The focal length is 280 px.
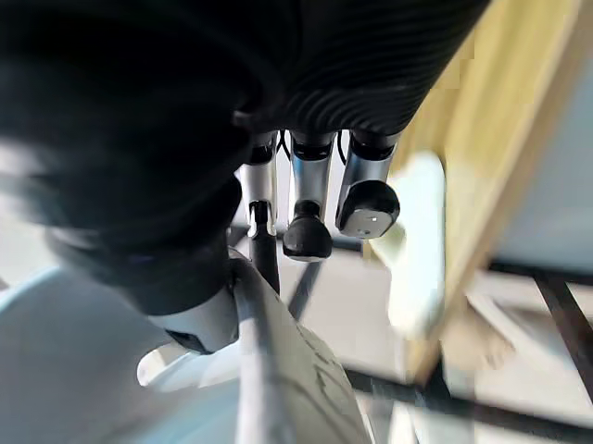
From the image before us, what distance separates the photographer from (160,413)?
5.55 inches

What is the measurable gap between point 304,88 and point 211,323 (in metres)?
0.070

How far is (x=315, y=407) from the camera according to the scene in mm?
68

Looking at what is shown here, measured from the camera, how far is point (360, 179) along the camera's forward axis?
12.5 cm

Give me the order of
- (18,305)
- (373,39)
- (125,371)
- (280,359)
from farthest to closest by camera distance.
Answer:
(125,371) > (18,305) > (280,359) > (373,39)

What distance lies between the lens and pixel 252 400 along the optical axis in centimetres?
6.2

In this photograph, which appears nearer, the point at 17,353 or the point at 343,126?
the point at 343,126

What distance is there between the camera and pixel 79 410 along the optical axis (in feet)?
0.381

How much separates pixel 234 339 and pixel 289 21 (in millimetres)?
87

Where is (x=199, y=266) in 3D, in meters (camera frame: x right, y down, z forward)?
(-0.021, 0.008, 0.066)

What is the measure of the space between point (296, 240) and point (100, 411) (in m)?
0.117

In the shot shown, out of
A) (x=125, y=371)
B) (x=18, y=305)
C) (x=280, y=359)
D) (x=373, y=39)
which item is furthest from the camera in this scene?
(x=125, y=371)

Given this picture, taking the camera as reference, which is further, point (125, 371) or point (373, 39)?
point (125, 371)

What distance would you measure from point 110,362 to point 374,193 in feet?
0.457

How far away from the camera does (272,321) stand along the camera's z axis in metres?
0.082

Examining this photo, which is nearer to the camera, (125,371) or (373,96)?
(373,96)

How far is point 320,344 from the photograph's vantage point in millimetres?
100

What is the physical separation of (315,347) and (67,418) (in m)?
0.109

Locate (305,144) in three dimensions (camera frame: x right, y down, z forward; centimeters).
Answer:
(0.7, -3.6, 11.5)

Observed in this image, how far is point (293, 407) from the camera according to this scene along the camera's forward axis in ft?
0.206

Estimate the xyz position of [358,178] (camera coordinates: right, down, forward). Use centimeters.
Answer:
(3.1, -2.4, 12.6)

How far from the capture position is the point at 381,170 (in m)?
0.121
